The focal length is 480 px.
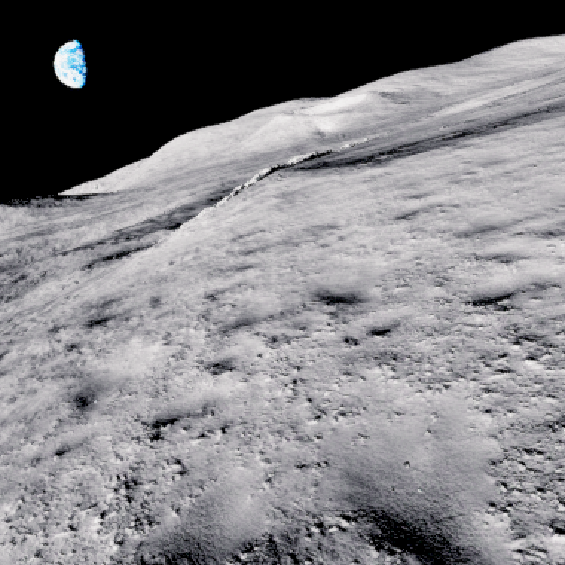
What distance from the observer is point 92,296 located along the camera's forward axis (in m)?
17.0

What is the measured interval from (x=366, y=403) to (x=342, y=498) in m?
1.10

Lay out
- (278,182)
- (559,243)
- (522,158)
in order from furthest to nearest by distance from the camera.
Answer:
1. (278,182)
2. (522,158)
3. (559,243)

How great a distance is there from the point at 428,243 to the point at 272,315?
280 cm

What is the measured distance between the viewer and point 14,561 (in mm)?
4768

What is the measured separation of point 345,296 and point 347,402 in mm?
2532

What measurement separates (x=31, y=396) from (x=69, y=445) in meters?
3.15

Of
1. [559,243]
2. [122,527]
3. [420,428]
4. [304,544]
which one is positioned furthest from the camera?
[559,243]

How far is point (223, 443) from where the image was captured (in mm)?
5079

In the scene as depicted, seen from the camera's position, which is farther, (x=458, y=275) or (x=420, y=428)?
(x=458, y=275)

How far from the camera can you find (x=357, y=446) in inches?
167

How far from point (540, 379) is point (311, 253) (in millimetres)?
6112

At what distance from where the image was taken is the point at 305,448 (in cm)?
450

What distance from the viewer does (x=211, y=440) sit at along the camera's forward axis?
522 centimetres

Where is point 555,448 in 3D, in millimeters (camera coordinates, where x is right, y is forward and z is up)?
(1914, 3381, -1134)

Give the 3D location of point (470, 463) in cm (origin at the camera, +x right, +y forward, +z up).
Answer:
(138, 359, -128)

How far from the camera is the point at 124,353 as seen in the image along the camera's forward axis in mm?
9263

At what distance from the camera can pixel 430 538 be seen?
318cm

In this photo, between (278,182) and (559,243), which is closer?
(559,243)

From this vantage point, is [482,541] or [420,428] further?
[420,428]

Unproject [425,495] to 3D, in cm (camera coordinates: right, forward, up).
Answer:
(101, 349, -145)

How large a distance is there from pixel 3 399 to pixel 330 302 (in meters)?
6.59

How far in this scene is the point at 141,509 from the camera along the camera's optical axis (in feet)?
15.3
